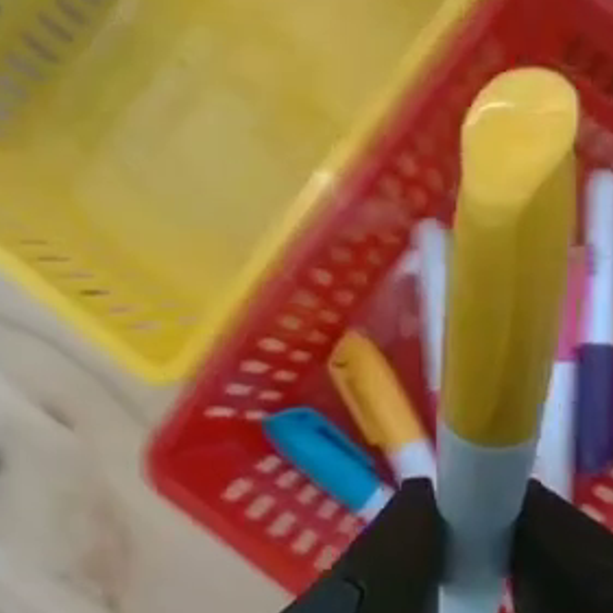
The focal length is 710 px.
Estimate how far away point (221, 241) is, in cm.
21.5
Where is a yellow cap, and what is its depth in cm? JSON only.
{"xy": [515, 214], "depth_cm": 6.3}
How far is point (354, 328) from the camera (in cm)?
21.6
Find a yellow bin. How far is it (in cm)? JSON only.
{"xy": [123, 127], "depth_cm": 21.5}
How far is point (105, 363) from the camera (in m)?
0.220
